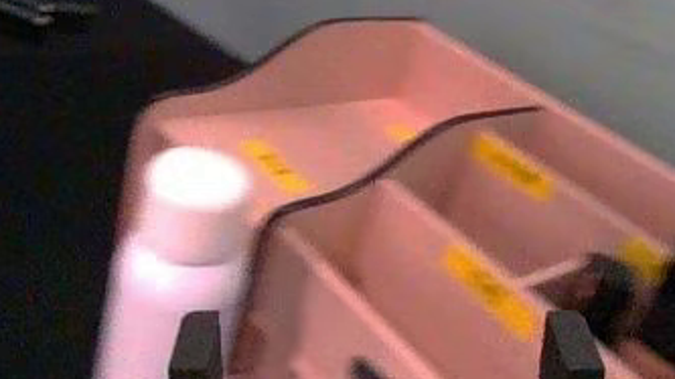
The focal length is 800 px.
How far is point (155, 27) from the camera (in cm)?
75.9
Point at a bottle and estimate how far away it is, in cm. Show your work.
Location: (181, 264)
Edge pixels: (113, 266), (245, 289)
Apparent span = sqrt((245 - 113)^2 + (289 - 266)^2) = 134 px
Physical span ≈ 4.5 cm
Depth = focal length * physical span / apparent span = 800 * 4.5 / 134 = 26.9 cm
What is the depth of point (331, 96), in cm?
48.9
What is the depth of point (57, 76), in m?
0.62
